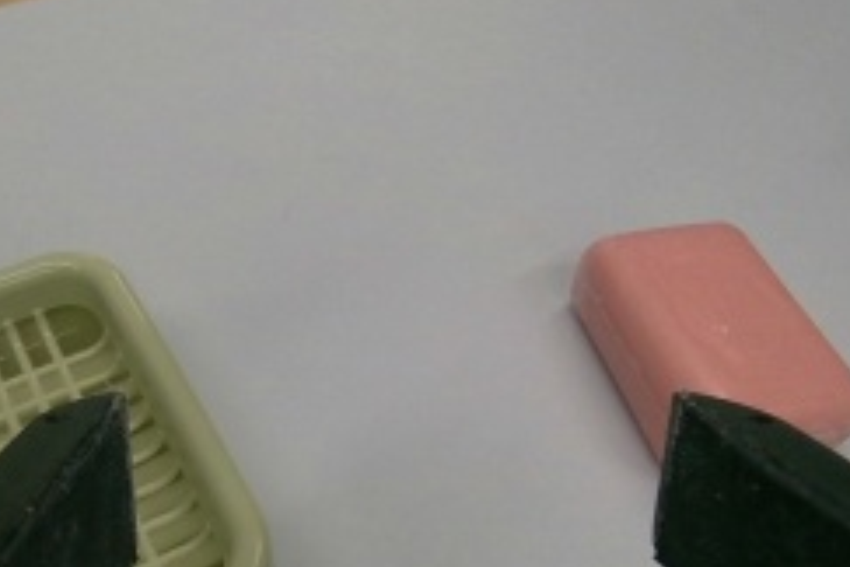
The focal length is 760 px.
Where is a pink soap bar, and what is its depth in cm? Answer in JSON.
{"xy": [694, 316], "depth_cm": 21.1}
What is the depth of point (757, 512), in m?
0.080
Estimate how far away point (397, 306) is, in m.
0.248
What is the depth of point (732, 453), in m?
0.083
